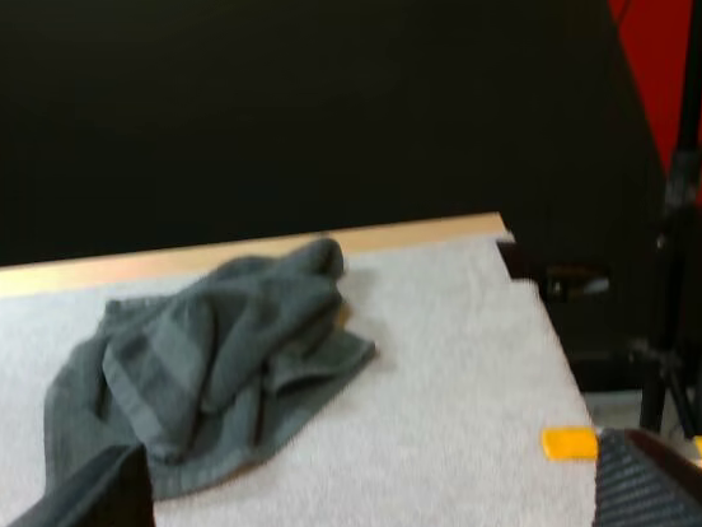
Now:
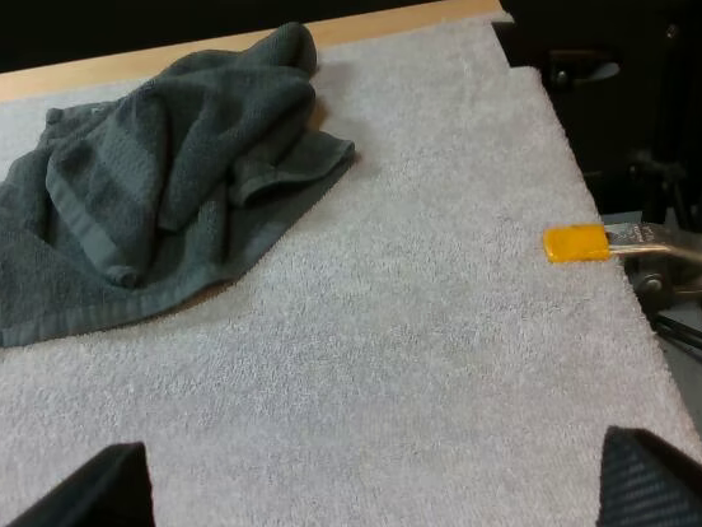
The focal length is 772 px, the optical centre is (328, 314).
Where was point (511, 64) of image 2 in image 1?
[513, 278]
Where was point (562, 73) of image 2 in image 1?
[558, 286]
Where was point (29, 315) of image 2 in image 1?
hidden
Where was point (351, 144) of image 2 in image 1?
[372, 343]
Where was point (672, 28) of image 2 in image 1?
[661, 238]
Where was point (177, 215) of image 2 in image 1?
[217, 401]
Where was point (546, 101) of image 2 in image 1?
[542, 313]
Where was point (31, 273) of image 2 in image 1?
[85, 448]
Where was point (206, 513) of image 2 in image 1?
out of view
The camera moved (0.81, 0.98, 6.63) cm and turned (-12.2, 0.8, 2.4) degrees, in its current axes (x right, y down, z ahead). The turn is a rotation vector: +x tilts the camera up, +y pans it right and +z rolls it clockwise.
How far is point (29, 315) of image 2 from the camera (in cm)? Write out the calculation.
In image 1: hidden, so can't triangulate
Depth by eye: about 46.6 cm
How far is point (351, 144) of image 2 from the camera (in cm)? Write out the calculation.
In image 1: (372, 343)
Lens distortion: small
With the camera's turn undone = (372, 343) rotated by (12.2, -0.8, -2.4) degrees = (359, 176)
Shift in y = 176 - 144 = 32 px
Pixels from centre = 176 - 314 = -138 px
Depth = (focal length * move down - pixels from centre * move ahead) / shift = (772 * 0.98 - (-138) * 6.63) / 32 = (756.56 - (-914.94)) / 32 = 1671.5 / 32 = 52.2 cm
